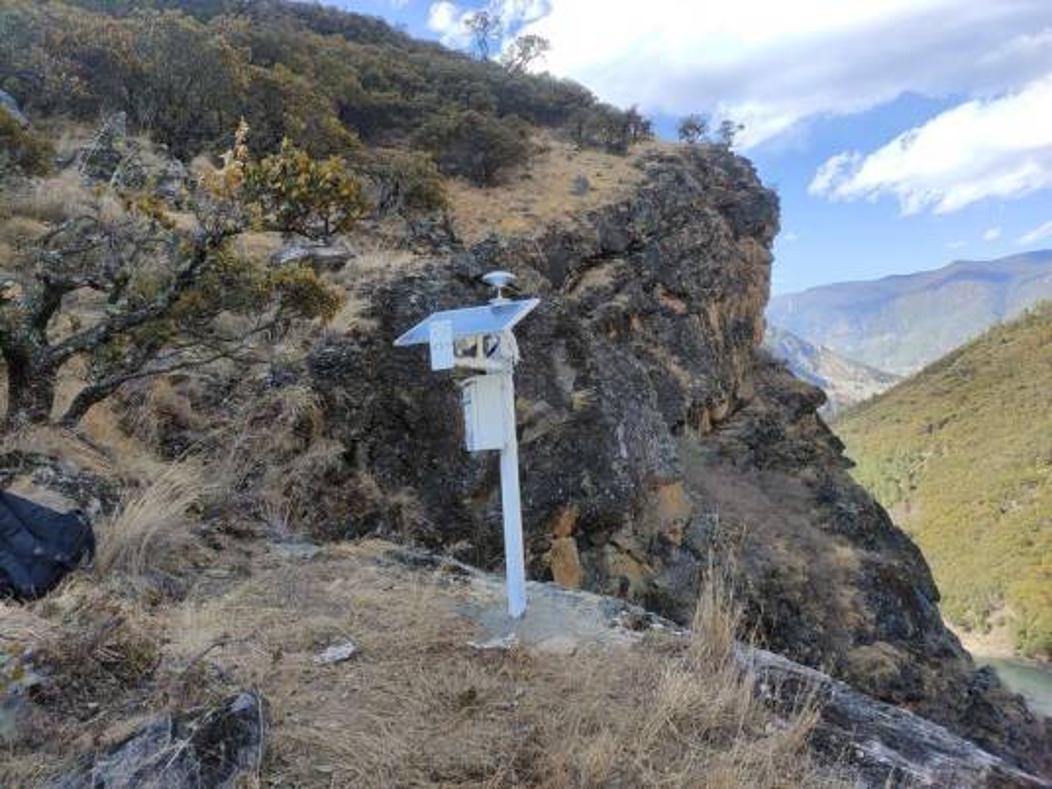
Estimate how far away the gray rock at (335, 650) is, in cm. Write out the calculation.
Edge pixels: (313, 659), (356, 646)
True size ≈ 18.8 cm
Size in pixels = √((356 − 313)² + (659 − 646)²) = 45 px
Focal length ≈ 780 px
Depth = focal length × true size ÷ size in pixels = 780 × 18.8 ÷ 45 = 325.9 cm
